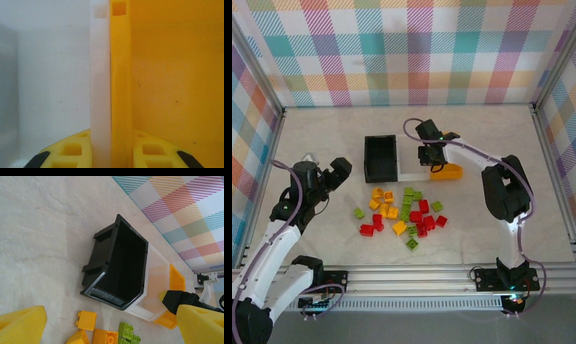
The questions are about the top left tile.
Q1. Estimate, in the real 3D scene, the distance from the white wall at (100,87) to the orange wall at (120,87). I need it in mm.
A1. 11 mm

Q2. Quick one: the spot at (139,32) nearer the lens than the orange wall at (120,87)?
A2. Nope

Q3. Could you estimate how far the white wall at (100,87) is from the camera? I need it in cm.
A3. 6.9 cm

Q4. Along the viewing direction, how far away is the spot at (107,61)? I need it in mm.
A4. 69 mm

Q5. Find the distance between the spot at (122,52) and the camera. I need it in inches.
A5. 2.7 in

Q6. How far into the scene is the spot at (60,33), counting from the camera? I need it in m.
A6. 0.152 m

